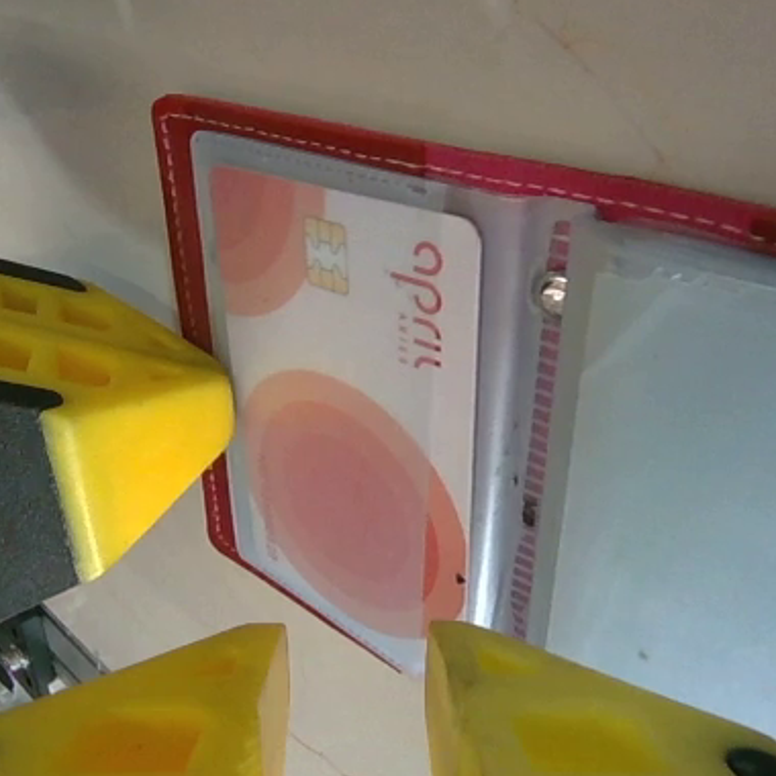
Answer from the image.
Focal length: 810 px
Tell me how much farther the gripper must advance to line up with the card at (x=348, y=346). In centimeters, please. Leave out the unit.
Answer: 4.4
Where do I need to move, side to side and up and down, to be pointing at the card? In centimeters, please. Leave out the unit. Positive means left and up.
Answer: 0.2, 2.1
